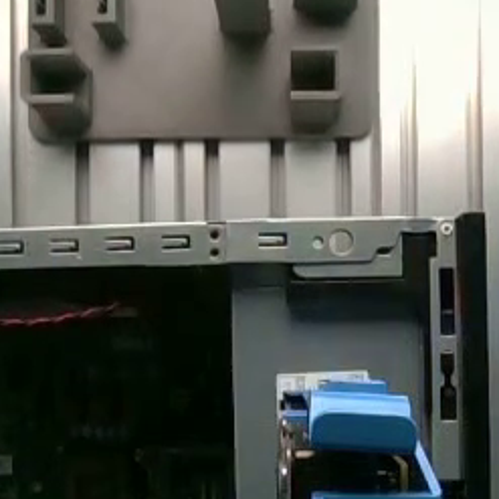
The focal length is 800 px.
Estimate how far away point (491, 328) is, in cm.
48.0
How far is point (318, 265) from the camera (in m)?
0.311
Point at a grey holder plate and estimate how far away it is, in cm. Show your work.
Pixel: (180, 79)
Opposite edges: (41, 5), (374, 5)
Apparent span = 374 − 41 = 333 px
True span ≈ 19.4 cm
Depth = focal length × true span ÷ apparent span = 800 × 19.4 ÷ 333 = 46.6 cm
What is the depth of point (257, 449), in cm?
32.7
